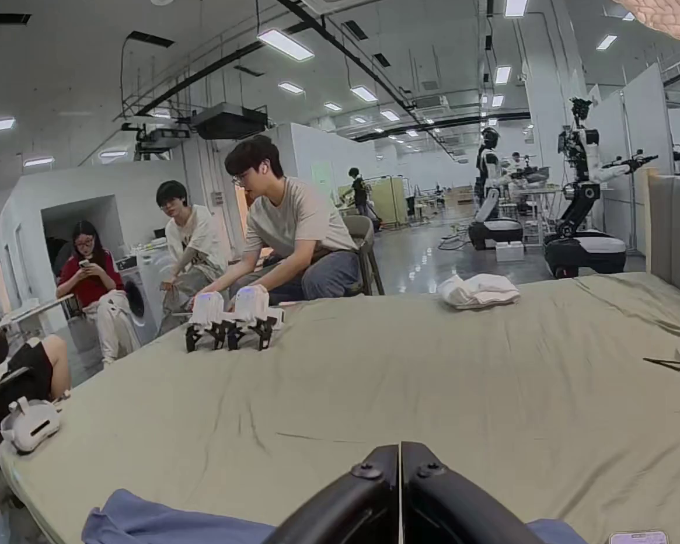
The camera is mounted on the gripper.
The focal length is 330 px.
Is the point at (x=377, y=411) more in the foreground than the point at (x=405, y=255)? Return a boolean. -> true
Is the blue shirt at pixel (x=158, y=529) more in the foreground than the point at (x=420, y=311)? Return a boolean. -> true
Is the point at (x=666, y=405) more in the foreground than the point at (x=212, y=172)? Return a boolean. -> true
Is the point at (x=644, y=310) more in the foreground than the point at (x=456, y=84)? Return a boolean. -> true
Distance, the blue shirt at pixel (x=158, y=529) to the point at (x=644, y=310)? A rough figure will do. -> about 111 cm
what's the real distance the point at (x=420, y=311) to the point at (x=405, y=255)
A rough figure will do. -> about 371 cm
